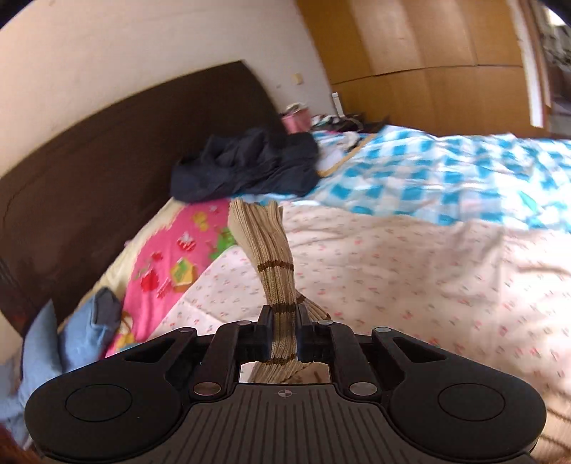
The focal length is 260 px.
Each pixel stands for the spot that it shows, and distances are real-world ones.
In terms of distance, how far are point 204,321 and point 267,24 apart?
74.17 inches

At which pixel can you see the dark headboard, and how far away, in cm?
[118, 143], 76.7 cm

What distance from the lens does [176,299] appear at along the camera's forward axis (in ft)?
1.839

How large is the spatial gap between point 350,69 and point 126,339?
2288 millimetres

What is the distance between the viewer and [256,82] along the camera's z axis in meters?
1.246

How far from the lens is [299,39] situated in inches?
64.91

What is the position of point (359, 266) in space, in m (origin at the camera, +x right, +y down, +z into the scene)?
(0.137, 0.037, 0.482)

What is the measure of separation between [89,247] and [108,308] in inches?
13.23

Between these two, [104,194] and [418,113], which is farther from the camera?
[418,113]

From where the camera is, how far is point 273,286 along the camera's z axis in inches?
5.46

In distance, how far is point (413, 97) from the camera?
1.663 meters

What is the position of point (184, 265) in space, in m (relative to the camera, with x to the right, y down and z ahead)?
(-0.241, 0.044, 0.602)

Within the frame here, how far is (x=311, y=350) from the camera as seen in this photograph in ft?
0.299

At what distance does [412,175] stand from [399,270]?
38.7cm

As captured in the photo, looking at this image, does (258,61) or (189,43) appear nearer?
(189,43)

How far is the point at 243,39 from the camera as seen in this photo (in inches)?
48.38

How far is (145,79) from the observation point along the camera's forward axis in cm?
85.7

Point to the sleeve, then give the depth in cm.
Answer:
(277, 286), 13.8 cm

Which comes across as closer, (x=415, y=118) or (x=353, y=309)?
(x=353, y=309)

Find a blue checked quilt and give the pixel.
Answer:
(446,171)
